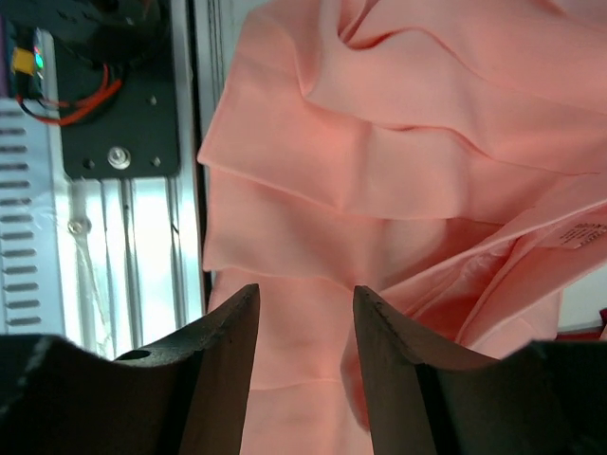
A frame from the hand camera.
Q: distance from camera to the spot at x=359, y=231?
A: 0.272m
Q: Next, the distance between the spot at x=303, y=384 and the spot at x=359, y=231.
A: 0.127m
Q: Does the spot at x=201, y=74 appear deeper in the image than the spot at x=507, y=207?
A: no
Q: Between the spot at x=291, y=111 and the spot at x=339, y=344, which is at greater depth?
A: the spot at x=339, y=344
Q: Ranking the spot at x=219, y=33 and the spot at x=303, y=384 by distance from the camera, which comes out farther?
A: the spot at x=303, y=384
Q: Length of the straight line joining the spot at x=507, y=207 and the spot at x=201, y=74?
A: 0.248m
